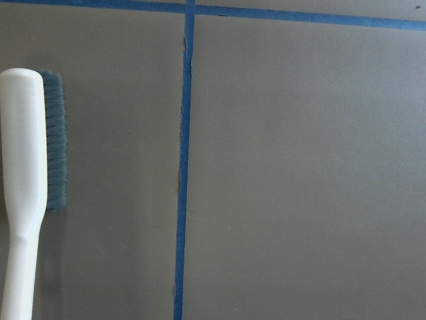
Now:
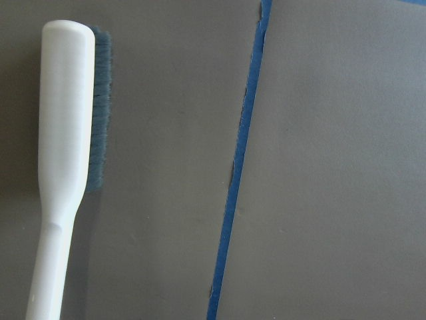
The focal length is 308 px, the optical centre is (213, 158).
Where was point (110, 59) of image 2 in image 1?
[62, 95]
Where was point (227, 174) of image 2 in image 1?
[175, 182]
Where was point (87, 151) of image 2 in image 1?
[44, 173]
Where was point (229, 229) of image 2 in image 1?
[183, 230]
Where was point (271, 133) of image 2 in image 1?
[208, 142]
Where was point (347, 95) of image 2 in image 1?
[268, 103]
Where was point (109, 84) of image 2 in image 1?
[64, 116]
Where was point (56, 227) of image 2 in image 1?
[22, 239]
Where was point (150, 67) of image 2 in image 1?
[98, 98]
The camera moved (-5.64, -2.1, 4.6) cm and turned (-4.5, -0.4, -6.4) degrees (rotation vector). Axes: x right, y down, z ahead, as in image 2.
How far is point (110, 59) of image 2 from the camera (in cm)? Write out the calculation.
Match in image 1: (62, 95)
Lens distortion: small
Corrected for the turn = (62, 95) rotated by (4.5, 0.4, 6.4) degrees = (71, 53)
Shift in x = 71 - 110 = -39 px
Pixels from centre = 71 - 213 = -142 px
Depth = (focal length * move right - pixels from centre * move ahead) / shift = (308 * (-5.64) - (-142) * 4.6) / (-39) = (-1737.12 - (-653.2)) / (-39) = -1083.92 / (-39) = 27.8 cm
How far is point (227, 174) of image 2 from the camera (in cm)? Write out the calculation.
Match in image 1: (175, 182)
Lens distortion: small
Corrected for the turn = (175, 182) rotated by (4.5, 0.4, 6.4) degrees = (176, 154)
Shift in x = 176 - 227 = -51 px
Pixels from centre = 176 - 213 = -37 px
Depth = (focal length * move right - pixels from centre * move ahead) / shift = (308 * (-5.64) - (-37) * 4.6) / (-51) = (-1737.12 - (-170.2)) / (-51) = -1566.92 / (-51) = 30.7 cm
